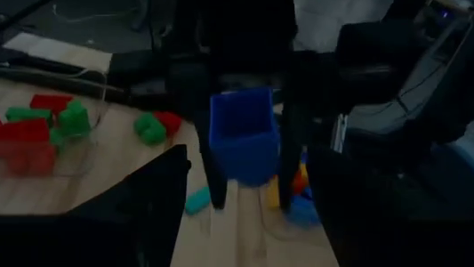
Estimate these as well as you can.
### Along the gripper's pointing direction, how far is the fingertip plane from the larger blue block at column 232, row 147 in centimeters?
2.6 cm.

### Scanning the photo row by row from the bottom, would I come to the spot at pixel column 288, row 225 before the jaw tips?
Yes.

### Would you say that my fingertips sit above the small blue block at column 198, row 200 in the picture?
Yes.

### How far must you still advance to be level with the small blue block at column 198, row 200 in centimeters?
29.4 cm.

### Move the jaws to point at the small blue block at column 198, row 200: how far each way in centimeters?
Left by 5.4 cm / down by 24.5 cm.

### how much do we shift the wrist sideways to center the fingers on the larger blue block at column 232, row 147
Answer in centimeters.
Left by 0.7 cm.

